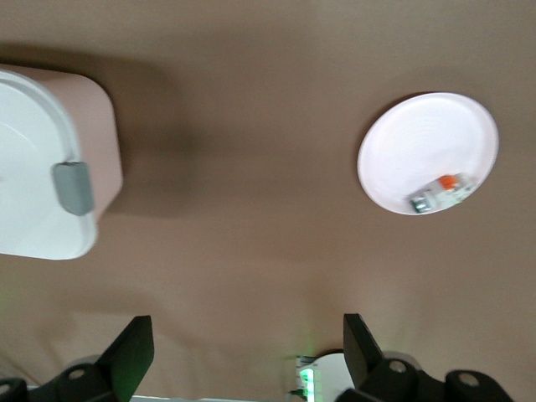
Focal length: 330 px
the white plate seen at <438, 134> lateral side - Right.
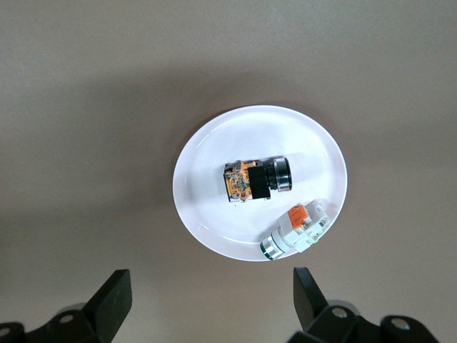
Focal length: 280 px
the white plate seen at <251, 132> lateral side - Right.
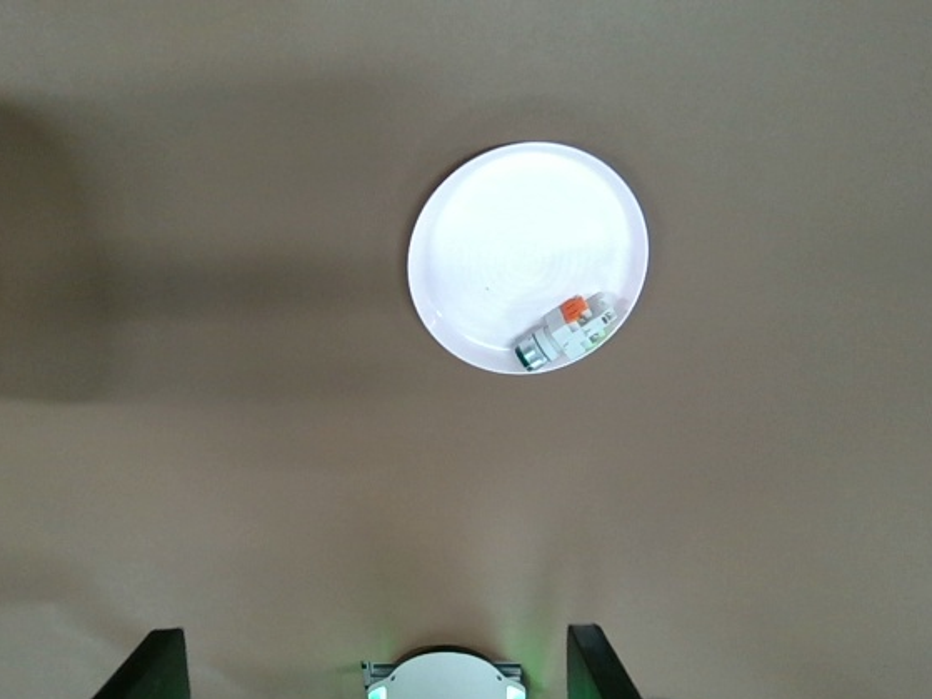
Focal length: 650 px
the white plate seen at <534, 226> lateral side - Right.
